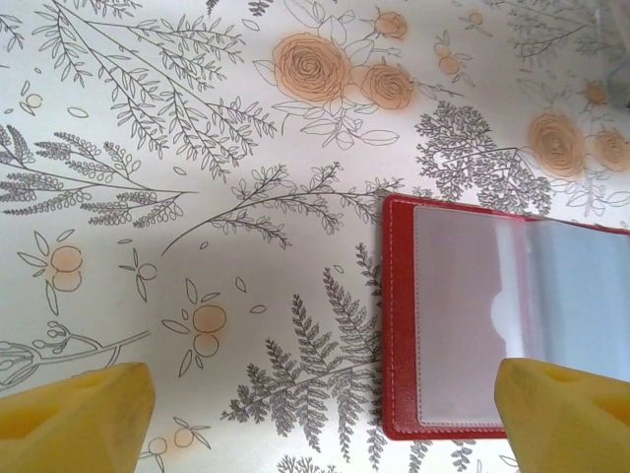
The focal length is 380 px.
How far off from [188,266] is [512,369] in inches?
4.71

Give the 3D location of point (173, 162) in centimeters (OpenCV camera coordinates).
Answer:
(-6.2, -3.2, 16.3)

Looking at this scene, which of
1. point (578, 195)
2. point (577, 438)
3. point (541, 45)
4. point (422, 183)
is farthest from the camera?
point (541, 45)

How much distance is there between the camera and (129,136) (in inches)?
6.34

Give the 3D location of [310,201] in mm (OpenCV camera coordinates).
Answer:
(-4, -16, 174)

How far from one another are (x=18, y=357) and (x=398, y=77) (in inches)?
8.14

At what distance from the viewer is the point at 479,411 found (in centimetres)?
16.6

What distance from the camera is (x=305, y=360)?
0.517 feet

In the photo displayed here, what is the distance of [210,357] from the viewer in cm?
14.9

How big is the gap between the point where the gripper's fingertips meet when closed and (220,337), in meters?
0.071

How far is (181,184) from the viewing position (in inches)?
6.36

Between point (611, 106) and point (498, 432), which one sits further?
point (611, 106)

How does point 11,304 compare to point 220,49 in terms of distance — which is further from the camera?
point 220,49

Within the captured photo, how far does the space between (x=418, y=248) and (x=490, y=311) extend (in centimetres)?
4.6

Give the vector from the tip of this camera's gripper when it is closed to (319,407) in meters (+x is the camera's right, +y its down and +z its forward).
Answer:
(-0.001, 0.034, 0.061)

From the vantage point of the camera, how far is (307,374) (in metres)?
0.156

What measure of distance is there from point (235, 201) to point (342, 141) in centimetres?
6.0

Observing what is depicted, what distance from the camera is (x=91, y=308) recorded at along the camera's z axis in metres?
0.143

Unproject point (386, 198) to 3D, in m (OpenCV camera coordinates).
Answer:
(0.031, -0.018, 0.178)

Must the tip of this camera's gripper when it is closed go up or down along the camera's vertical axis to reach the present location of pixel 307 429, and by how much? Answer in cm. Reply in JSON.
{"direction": "down", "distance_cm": 4.2}

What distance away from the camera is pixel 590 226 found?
0.212m

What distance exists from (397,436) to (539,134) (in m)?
0.181

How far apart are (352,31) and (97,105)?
131 millimetres

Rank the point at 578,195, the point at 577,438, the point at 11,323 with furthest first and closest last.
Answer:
the point at 578,195
the point at 11,323
the point at 577,438

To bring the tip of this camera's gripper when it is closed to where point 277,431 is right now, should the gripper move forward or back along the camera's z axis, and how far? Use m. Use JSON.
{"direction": "forward", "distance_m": 0.055}

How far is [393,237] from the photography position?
173 mm

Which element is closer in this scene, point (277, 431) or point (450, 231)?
point (277, 431)
